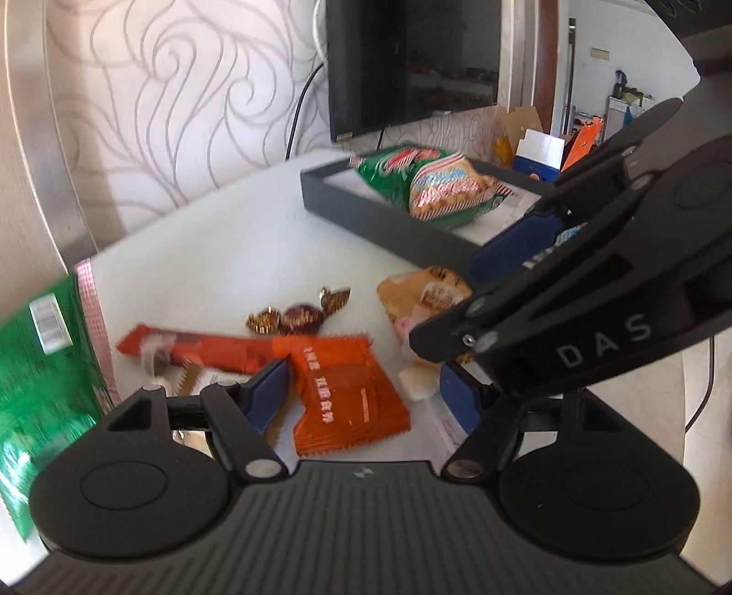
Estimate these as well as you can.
the orange packet at pixel (348,398) z-depth: 0.139m.
pixel (224,222) z-depth: 0.338m.
pixel (462,137) z-depth: 1.193m.
pixel (652,375) z-depth: 0.163m.
pixel (328,241) z-depth: 0.297m.
